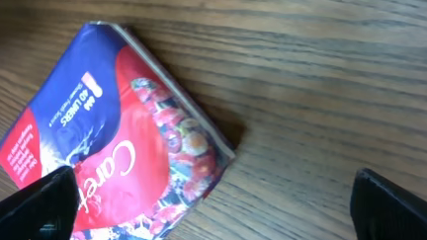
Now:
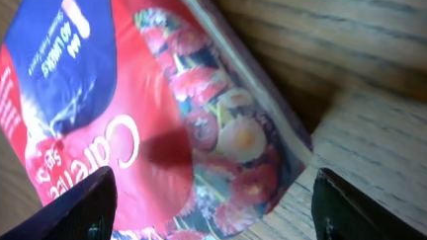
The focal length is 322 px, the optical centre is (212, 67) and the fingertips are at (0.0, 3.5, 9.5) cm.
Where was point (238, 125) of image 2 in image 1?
[192, 136]
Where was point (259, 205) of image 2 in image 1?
[206, 177]
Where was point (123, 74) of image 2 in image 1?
[124, 116]
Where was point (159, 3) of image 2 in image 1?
[143, 74]
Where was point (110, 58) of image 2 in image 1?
[116, 107]
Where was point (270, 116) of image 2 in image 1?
[208, 132]
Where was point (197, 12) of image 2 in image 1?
[163, 78]
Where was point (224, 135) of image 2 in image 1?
[185, 142]
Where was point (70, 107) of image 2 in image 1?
[82, 144]
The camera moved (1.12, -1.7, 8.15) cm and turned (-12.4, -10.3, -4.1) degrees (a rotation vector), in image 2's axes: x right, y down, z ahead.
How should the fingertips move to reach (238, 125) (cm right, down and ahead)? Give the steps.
Same point in image 1: (192, 136)
Lens distortion: small
Without the rotation = (192, 136) rotated by (12.4, 10.3, 4.1) degrees = (248, 66)
Disparity in y = 66 − 125 = -59 px
Pixels from centre = 66 − 67 = -1 px
Depth = (focal length × move down − pixels from centre × move ahead) / disparity = (322 × (-1.7) − (-1) × 8.15) / (-59) = (-547.4 − (-8.15)) / (-59) = -539.25 / (-59) = 9.1 cm
Right of the camera = (x − centre x) × depth / focal length = (238 − 212) × 9.1 / 322 = 0.7 cm
Down from the camera = (y − centre y) × depth / focal length = (125 − 67) × 9.1 / 322 = 1.6 cm
Offset = (right, down, depth) − fingertips = (0.7, 1.6, 9.1) − (0.0, 3.5, 9.5) = (0.7, -1.9, -0.4) cm
Would the fingertips close on that exact spot? no
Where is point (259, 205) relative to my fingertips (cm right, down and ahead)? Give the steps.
Same point in image 1: (206, 177)
Lens distortion: small
Without the rotation = (206, 177) rotated by (12.4, 10.3, 4.1) degrees = (258, 105)
Disparity in y = 105 − 205 = -100 px
Pixels from centre = 105 − 67 = 38 px
Depth = (focal length × move down − pixels from centre × move ahead) / disparity = (322 × (-1.7) − 38 × 8.15) / (-100) = (-547.4 − 309.7) / (-100) = -857.1 / (-100) = 8.6 cm
Right of the camera = (x − centre x) × depth / focal length = (259 − 212) × 8.6 / 322 = 1.3 cm
Down from the camera = (y − centre y) × depth / focal length = (205 − 67) × 8.6 / 322 = 3.7 cm
Offset = (right, down, depth) − fingertips = (1.3, 3.7, 8.6) − (0.0, 3.5, 9.5) = (1.3, 0.2, -0.9) cm
Would the fingertips close on that exact spot? yes
